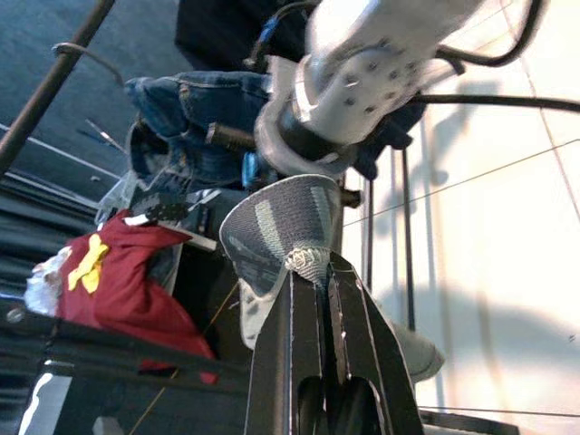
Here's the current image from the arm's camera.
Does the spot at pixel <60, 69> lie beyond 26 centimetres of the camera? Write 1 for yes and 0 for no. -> 1
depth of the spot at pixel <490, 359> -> 76.8 centimetres.
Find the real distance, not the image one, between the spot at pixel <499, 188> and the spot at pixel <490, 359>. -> 41.1 centimetres.
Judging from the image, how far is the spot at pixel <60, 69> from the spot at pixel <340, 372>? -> 46.1 centimetres.
